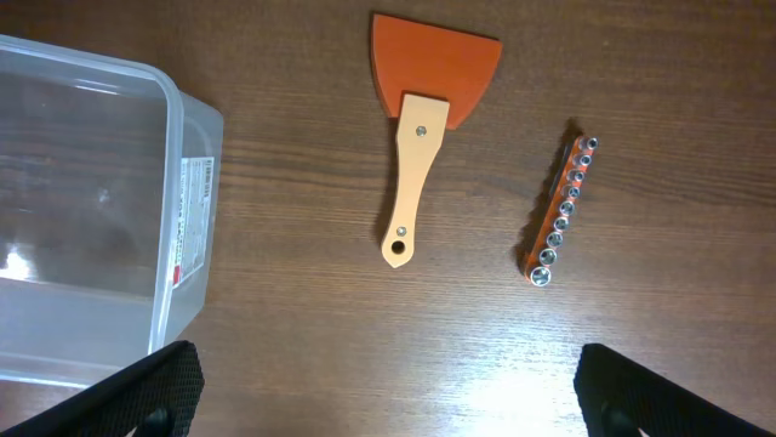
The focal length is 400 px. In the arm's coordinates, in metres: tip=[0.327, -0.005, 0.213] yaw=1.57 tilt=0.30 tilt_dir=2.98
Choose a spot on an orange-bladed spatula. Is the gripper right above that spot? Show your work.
Orange-bladed spatula: pixel (434, 62)
Spot straight below the gripper: (371, 224)
Offset right in the image ~ 0.046 m
Offset up in the image ~ 0.123 m
Image right, in the arm's axes = (cos(yaw), sin(yaw)) = (cos(1.57), sin(1.57)) = (0.001, 1.000)
Image up, in the arm's axes = (-sin(yaw), cos(yaw)) = (-1.000, 0.001)
Move = offset right * image right + offset up * image up = 0.046 * (0.001, 1.000) + 0.123 * (-1.000, 0.001) = (-0.123, 0.046) m
Goal = tip + move = (0.327, -0.005) + (-0.123, 0.046) = (0.204, 0.041) m
Length of the move = sqrt((-0.123)**2 + 0.046**2) = 0.131 m
Lined up (within 0.02 m)? 0.131 >= 0.02, so no
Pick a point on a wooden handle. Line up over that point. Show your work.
Wooden handle: pixel (424, 111)
Spot straight below the gripper: (371, 224)
Offset right in the image ~ 0.039 m
Offset up in the image ~ 0.087 m
Image right, in the arm's axes = (cos(yaw), sin(yaw)) = (cos(1.57), sin(1.57)) = (0.001, 1.000)
Image up, in the arm's axes = (-sin(yaw), cos(yaw)) = (-1.000, 0.001)
Move = offset right * image right + offset up * image up = 0.039 * (0.001, 1.000) + 0.087 * (-1.000, 0.001) = (-0.087, 0.039) m
Goal = tip + move = (0.327, -0.005) + (-0.087, 0.039) = (0.240, 0.034) m
Length of the move = sqrt((-0.087)**2 + 0.039**2) = 0.095 m
Already lined up (within 0.02 m)? 0.095 >= 0.02, so no
